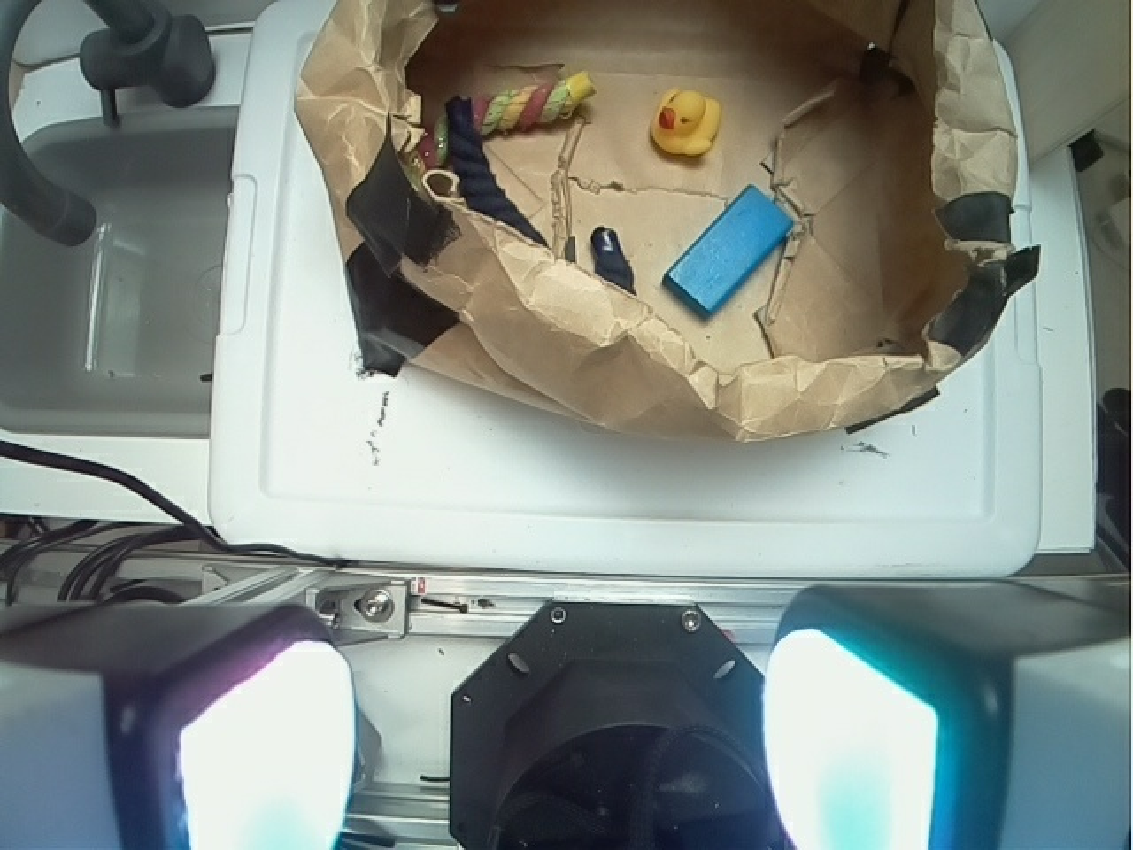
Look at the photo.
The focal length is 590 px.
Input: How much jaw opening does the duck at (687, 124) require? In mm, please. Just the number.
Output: 33
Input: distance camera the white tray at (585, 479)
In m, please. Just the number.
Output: 0.279
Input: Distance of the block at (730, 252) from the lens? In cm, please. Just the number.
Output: 27.5
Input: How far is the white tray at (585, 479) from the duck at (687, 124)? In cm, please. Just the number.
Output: 17.6
